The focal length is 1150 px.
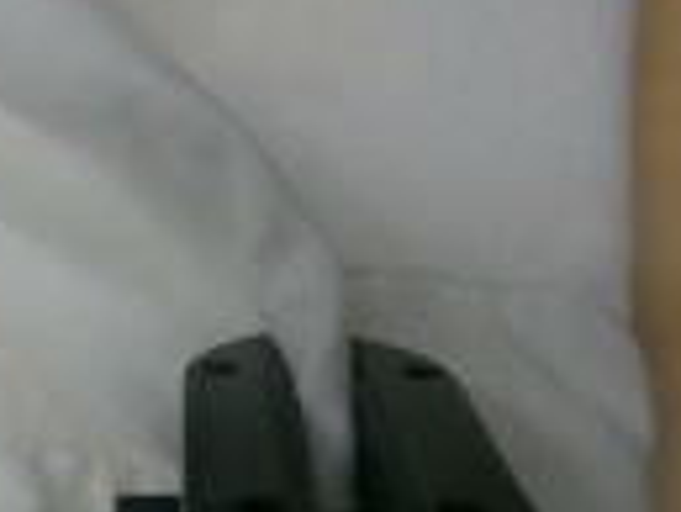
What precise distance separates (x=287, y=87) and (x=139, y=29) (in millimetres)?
23

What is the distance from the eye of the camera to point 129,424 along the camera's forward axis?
4.48 inches

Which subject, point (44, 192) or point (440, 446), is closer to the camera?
point (440, 446)

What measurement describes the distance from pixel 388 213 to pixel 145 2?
0.172ft

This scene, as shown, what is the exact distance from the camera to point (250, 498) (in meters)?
0.08

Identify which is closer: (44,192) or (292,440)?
(292,440)

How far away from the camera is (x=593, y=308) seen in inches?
4.43

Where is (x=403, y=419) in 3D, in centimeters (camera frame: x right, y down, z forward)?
(0.5, 1.3, 8.9)

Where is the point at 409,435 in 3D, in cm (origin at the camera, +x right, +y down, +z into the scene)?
(0.5, 1.4, 8.7)

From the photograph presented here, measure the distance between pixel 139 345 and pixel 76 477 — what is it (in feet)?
0.05

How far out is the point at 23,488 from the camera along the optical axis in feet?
0.37

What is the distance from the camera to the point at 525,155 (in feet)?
0.42

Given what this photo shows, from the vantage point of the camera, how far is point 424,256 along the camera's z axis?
122 millimetres

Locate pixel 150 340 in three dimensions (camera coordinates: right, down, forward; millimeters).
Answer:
(-20, 9, 118)

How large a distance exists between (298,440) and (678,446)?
0.145 ft

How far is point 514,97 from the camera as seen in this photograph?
13.4 cm

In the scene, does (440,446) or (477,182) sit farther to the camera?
(477,182)

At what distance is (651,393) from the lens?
0.11 m

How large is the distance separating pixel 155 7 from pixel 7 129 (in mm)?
28

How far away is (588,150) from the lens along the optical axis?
12.6 cm
